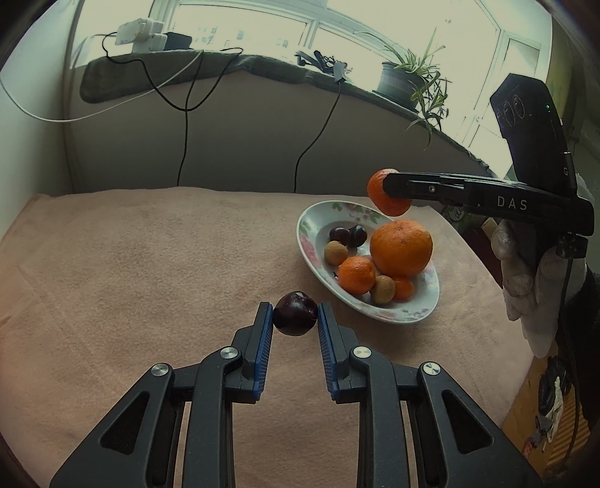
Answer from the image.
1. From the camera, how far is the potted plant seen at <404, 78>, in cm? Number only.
41.5
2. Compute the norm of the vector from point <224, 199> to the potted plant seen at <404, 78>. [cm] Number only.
53.7
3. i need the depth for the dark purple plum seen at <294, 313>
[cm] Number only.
11.1
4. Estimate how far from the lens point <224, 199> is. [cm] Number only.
28.5
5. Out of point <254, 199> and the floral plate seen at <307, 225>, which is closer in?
floral plate seen at <307, 225>
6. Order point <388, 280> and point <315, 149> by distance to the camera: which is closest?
point <388, 280>
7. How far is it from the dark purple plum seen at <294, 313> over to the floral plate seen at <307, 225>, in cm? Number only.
15.1
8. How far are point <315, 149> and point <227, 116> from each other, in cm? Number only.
19.4
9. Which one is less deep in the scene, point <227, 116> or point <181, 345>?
point <181, 345>
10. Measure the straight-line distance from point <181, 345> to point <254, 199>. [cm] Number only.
21.2
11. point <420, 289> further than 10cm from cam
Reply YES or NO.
YES.
